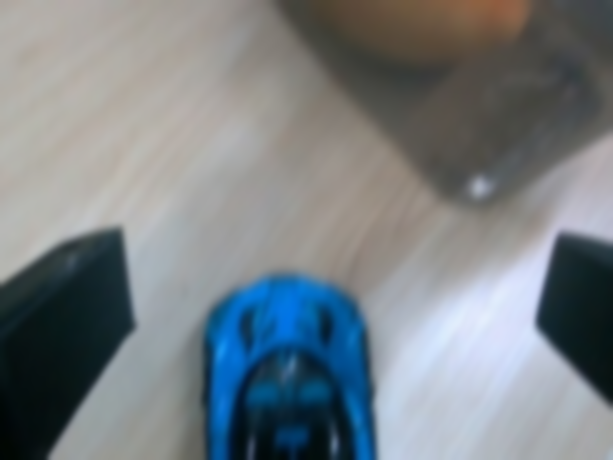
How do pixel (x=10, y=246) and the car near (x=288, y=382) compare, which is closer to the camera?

the car near (x=288, y=382)

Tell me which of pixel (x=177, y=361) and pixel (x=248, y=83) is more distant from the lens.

pixel (x=248, y=83)

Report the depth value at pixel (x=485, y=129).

22.7 centimetres

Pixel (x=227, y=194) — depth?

20.8 centimetres

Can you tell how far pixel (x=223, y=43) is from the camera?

23.8 centimetres

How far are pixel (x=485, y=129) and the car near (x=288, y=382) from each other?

16.9 centimetres

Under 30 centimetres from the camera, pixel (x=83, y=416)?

yes

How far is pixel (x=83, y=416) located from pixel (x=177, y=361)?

4.5 centimetres

